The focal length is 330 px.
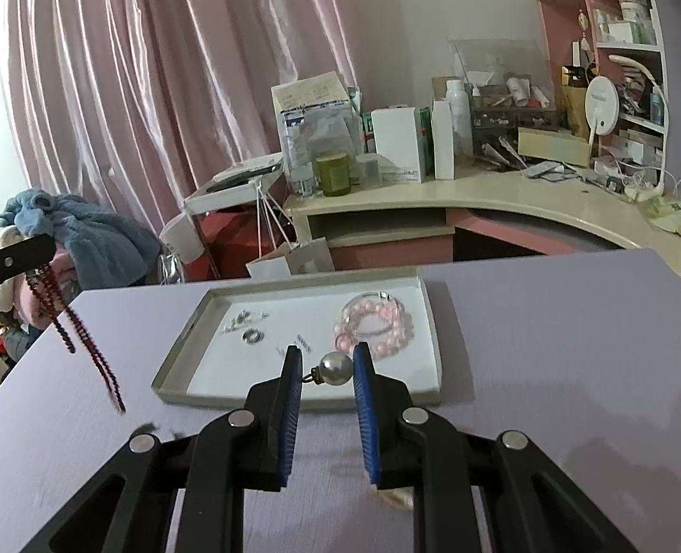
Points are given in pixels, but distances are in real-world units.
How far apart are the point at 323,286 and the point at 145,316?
306mm

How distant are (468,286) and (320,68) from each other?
896 mm

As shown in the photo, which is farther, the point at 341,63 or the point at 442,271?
the point at 341,63

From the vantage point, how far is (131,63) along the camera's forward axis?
79.7 centimetres

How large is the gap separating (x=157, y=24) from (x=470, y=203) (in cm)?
113.6

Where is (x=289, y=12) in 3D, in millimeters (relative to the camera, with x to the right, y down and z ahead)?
(-153, -849, 794)

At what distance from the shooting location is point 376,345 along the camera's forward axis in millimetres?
336

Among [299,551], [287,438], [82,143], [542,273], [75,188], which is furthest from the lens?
[75,188]

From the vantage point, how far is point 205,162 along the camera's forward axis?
104.8 centimetres

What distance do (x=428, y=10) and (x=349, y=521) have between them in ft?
3.994

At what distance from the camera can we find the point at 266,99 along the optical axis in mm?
955

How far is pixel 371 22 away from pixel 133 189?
106.9 centimetres

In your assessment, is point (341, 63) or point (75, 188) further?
point (75, 188)

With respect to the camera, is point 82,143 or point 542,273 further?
point 82,143

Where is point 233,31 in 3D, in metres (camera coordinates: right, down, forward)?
(-0.337, -0.793, 0.800)

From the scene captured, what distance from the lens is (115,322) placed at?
47.2 centimetres

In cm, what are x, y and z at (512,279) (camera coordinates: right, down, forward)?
(22.5, 0.5, 38.8)

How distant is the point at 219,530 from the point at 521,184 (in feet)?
2.720

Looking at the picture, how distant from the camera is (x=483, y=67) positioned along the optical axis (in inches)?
32.04

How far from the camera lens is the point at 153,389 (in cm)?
29.7

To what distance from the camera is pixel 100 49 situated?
2.522 ft

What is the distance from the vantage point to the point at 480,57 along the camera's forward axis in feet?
2.640

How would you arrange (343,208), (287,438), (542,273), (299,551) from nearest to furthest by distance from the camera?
(287,438) < (299,551) < (542,273) < (343,208)
